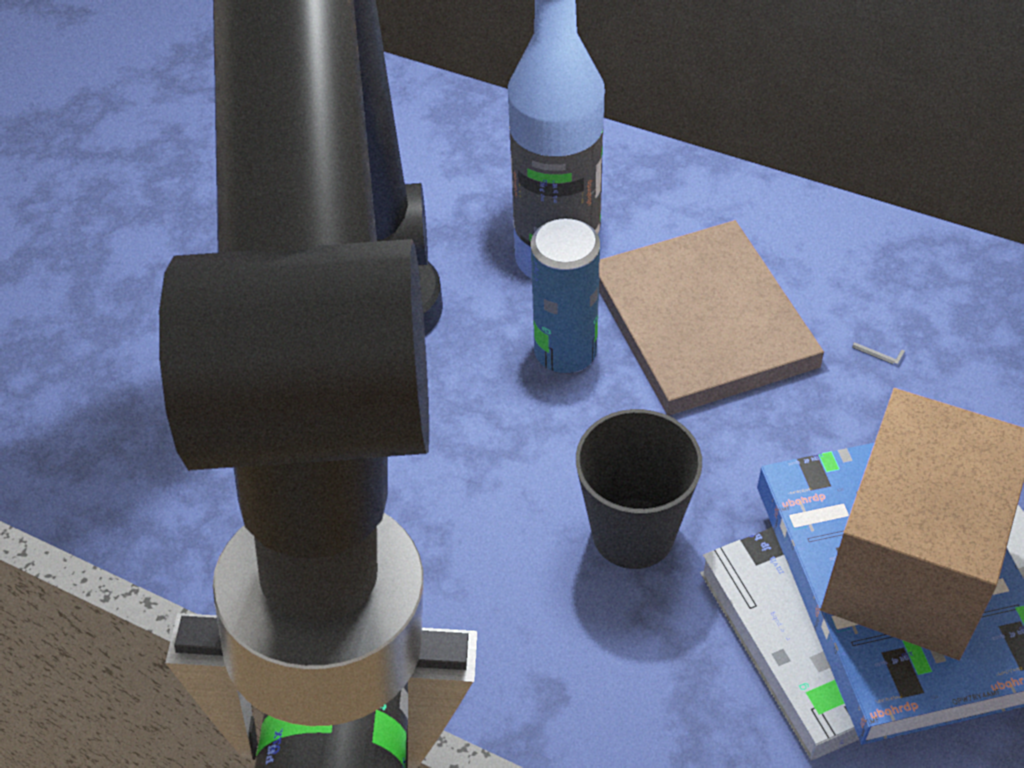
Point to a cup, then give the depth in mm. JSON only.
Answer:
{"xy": [637, 478], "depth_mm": 1011}

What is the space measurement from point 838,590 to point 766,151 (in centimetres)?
90.0

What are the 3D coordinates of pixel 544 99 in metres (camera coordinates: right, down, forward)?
(0.025, -0.217, 1.022)

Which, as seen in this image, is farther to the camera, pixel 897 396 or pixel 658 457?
pixel 658 457

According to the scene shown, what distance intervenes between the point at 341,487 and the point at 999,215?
132.9cm

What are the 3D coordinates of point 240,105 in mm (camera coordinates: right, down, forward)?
(-88, -91, 436)

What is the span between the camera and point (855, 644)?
89.0 centimetres

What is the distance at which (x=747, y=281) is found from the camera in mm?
1140

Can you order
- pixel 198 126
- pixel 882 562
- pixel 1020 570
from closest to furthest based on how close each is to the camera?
1. pixel 882 562
2. pixel 1020 570
3. pixel 198 126

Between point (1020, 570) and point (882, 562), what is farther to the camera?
point (1020, 570)

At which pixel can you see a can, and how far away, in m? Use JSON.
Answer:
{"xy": [565, 295], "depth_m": 1.031}

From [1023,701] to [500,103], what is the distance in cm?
74.6

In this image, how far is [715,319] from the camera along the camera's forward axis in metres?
1.11

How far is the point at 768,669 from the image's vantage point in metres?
0.92

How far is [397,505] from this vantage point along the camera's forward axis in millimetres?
1036

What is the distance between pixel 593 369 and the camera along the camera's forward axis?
3.654ft

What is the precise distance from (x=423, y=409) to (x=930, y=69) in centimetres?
122.6

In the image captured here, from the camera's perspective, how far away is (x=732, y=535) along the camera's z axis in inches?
39.75

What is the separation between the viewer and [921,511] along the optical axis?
2.743ft
